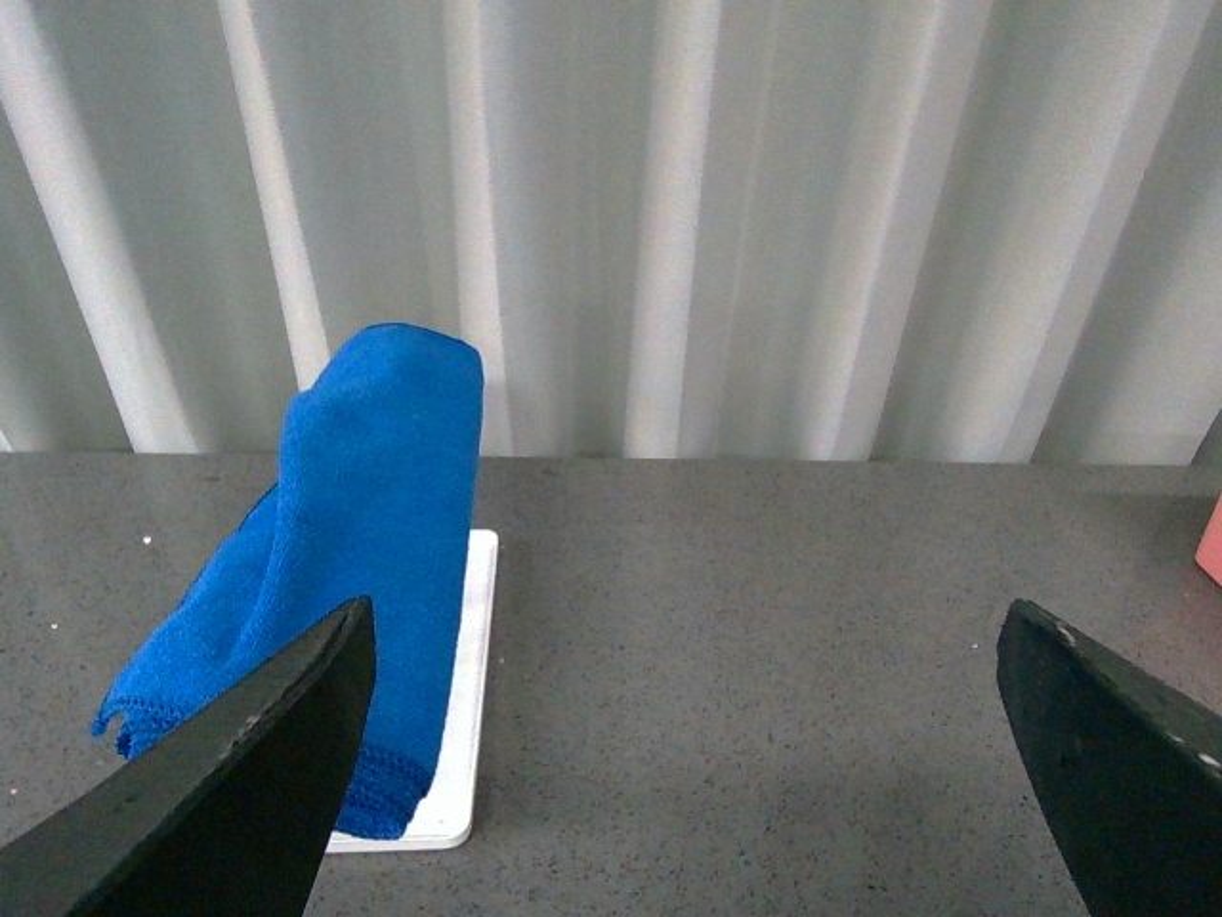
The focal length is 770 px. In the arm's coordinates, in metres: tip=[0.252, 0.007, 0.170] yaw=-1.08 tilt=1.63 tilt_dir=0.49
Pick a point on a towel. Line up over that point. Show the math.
Towel: pixel (346, 554)
Spot straight below the gripper: below the image
Offset right in the image ≈ -0.113 m
Offset up in the image ≈ 0.182 m
Image right, in the arm's axes = (cos(yaw), sin(yaw)) = (cos(-1.08), sin(-1.08)) = (0.471, -0.882)
Image up, in the arm's axes = (-sin(yaw), cos(yaw)) = (0.882, 0.471)
Move = offset right × image right + offset up × image up = -0.113 × (0.471, -0.882) + 0.182 × (0.882, 0.471) = (0.107, 0.185) m
New position = tip + move = (0.252, 0.007) + (0.107, 0.185) = (0.359, 0.192) m
Distance to move = √(0.107² + 0.185²) = 0.214 m
Lined up before moving (within 0.02 m)? 0.214 ≥ 0.02, so no
